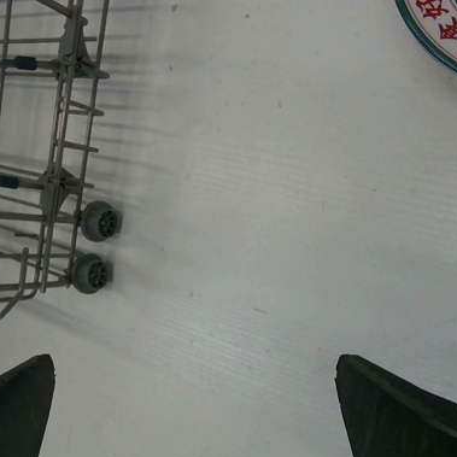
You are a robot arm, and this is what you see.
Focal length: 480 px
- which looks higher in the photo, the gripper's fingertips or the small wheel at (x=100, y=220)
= the small wheel at (x=100, y=220)
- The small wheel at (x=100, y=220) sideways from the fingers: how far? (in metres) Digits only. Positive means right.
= -0.080
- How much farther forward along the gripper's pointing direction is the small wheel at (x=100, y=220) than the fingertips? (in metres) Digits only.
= 0.235
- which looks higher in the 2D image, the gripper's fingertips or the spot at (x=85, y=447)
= the gripper's fingertips
